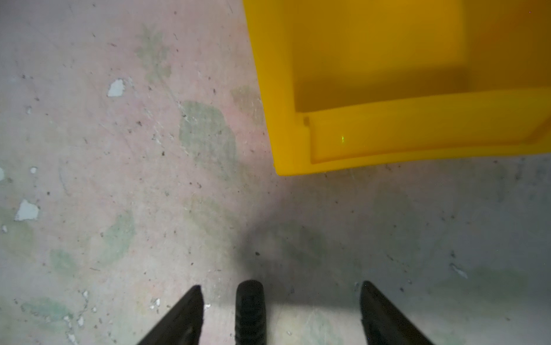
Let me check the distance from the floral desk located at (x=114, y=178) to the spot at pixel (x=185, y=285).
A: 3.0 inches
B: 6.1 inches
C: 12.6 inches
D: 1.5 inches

A

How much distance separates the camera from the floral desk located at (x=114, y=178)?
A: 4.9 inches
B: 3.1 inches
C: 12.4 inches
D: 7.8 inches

A

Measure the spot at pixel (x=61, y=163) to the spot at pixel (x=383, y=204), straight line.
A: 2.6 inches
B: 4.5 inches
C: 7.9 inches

C

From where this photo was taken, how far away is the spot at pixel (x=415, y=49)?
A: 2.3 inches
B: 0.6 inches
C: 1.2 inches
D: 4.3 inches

D

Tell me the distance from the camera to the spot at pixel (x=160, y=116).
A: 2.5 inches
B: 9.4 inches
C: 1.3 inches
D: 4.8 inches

D

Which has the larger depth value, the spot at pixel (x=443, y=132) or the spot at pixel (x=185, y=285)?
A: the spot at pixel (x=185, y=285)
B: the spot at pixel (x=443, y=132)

A

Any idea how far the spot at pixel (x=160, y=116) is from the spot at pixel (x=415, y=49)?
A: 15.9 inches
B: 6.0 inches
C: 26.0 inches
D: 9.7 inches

B

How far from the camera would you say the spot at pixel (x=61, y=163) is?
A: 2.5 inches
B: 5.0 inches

B

